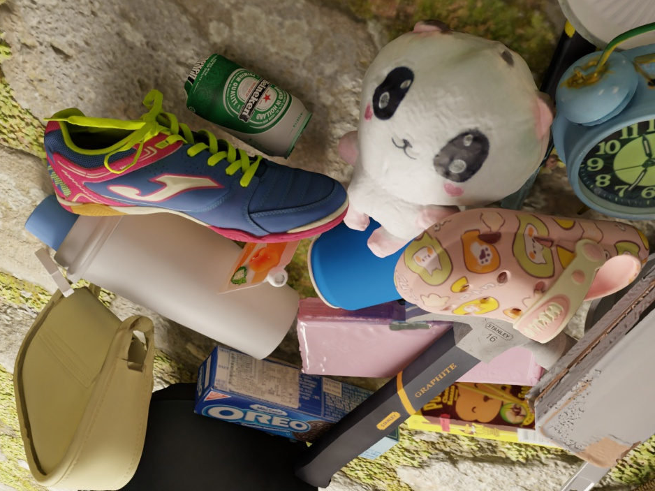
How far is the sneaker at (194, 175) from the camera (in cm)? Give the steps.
Edges: (44, 142), (346, 192)
Real size across the line of sight ≈ 23.3 cm
Apparent size = √((346 − 44)² + (192 − 142)²) = 306 px
Focal length ≈ 640 px
Depth = focal length × real size / apparent size = 640 × 23.3 / 306 = 48.7 cm
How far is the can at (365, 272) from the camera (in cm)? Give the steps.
Edges: (311, 243), (411, 242)
Real size across the line of sight ≈ 8.6 cm
Apparent size = √((411 − 311)² + (243 − 242)²) = 100 px
Depth = focal length × real size / apparent size = 640 × 8.6 / 100 = 55.0 cm
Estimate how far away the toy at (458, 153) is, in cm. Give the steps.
Edges: (416, 23), (415, 237)
Real size across the line of sight ≈ 15.5 cm
Apparent size = √((416 − 415)² + (237 − 23)²) = 214 px
Depth = focal length × real size / apparent size = 640 × 15.5 / 214 = 46.4 cm
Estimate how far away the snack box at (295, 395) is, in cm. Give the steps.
Edges: (197, 376), (398, 430)
Real size across the line of sight ≈ 22.7 cm
Apparent size = √((398 − 197)² + (430 − 376)²) = 208 px
Depth = focal length × real size / apparent size = 640 × 22.7 / 208 = 69.8 cm
